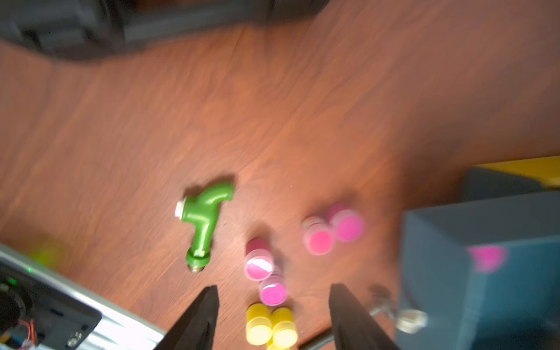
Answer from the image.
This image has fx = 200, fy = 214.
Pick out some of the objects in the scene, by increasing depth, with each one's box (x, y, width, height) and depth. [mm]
green pipe fitting: [175, 183, 60, 89]; 211 mm
pink cylinder: [327, 203, 37, 39]; 224 mm
pink cylinder: [302, 216, 33, 40]; 224 mm
pink cylinder: [244, 239, 30, 42]; 224 mm
pink cylinder: [259, 269, 29, 37]; 237 mm
yellow cylinder: [246, 303, 26, 43]; 255 mm
yellow cylinder: [272, 307, 26, 42]; 263 mm

